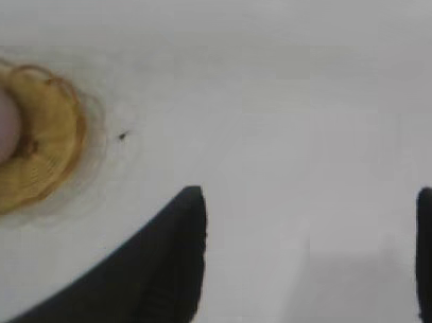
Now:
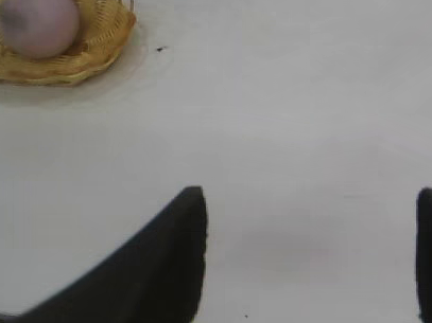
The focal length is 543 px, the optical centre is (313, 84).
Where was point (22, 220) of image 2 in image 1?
out of view
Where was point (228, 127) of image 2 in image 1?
[213, 243]
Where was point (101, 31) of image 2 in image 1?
[49, 122]
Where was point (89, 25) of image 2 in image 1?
[34, 115]
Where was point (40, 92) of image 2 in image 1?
[0, 209]
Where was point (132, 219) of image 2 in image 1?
out of view
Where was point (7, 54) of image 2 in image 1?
out of view
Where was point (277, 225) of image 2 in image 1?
out of view
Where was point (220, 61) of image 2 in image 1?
[192, 149]
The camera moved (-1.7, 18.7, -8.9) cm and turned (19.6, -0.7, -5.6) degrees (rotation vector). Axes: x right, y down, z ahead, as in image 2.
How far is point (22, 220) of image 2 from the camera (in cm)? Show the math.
In image 1: out of view, so can't triangulate
Depth by eye ~ 36.0 cm
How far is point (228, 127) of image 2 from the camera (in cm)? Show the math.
In image 1: (213, 243)
Lens distortion: small
Corrected for the turn = (213, 243) rotated by (-19.6, 0.7, 5.6) degrees = (175, 463)
Parallax in y = 463 - 127 = 336 px
Pixels from centre = 463 - 84 = 379 px
Depth = (focal length * move down - pixels from centre * move ahead) / parallax = (543 * 18.7 - 379 * (-8.9)) / 336 = (10154.1 - (-3373.1)) / 336 = 13527.2 / 336 = 40.3 cm
